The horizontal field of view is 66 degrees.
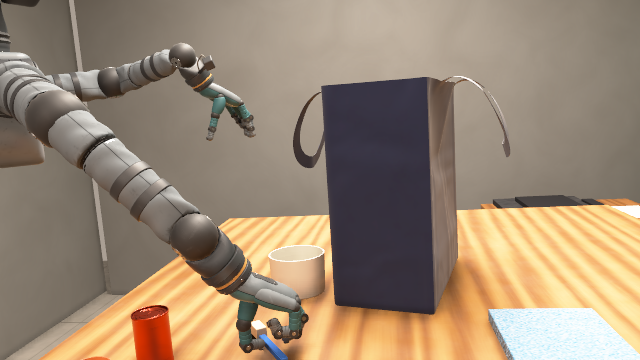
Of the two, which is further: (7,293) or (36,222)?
(36,222)

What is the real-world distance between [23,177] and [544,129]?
2845mm

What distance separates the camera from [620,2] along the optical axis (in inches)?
104.10

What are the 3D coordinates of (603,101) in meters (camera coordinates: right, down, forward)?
(1.553, -0.430, 2.727)

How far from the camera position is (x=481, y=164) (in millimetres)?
2857

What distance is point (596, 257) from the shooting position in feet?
3.578

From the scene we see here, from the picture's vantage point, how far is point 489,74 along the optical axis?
2.780 metres

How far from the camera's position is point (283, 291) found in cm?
70.9

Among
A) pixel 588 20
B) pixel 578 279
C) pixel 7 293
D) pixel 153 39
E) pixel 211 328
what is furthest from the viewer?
pixel 153 39

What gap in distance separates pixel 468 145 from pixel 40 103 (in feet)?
8.232

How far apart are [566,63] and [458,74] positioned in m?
0.576

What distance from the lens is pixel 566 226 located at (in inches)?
53.55

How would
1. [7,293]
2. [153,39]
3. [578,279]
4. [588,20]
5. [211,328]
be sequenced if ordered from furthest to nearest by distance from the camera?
1. [153,39]
2. [588,20]
3. [7,293]
4. [578,279]
5. [211,328]

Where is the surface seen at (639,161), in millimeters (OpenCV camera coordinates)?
(1764, -102, 2749)

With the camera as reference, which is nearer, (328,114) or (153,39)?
(328,114)

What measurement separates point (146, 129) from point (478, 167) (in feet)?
6.592

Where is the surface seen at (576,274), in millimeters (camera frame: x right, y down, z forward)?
(513, 189, 996)

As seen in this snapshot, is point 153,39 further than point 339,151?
Yes

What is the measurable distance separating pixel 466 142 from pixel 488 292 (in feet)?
6.664

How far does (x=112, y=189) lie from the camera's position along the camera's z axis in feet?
2.119

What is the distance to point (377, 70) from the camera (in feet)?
9.357

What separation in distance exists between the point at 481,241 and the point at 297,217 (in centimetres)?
65.0

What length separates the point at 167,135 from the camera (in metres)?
3.066
